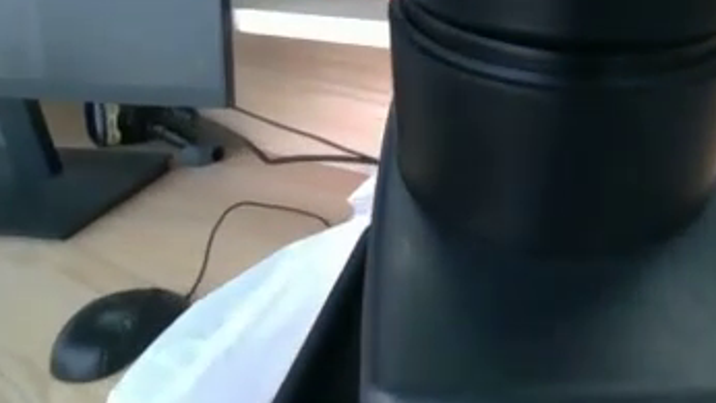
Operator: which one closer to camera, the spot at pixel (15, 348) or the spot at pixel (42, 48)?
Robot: In this photo, of the spot at pixel (15, 348) and the spot at pixel (42, 48), the one closer to the camera is the spot at pixel (15, 348).
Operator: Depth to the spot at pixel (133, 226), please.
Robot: From where the picture was taken, the spot at pixel (133, 226) is about 65.7 cm away.
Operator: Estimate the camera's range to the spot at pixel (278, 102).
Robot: The distance between the lens and the spot at pixel (278, 102) is 71.9 cm.
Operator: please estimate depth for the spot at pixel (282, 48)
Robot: The camera depth at the spot at pixel (282, 48) is 68.5 cm.
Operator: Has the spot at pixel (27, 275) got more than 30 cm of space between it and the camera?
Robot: Yes.
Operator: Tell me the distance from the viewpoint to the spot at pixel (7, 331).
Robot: The distance from the camera to the spot at pixel (7, 331) is 51.3 cm.
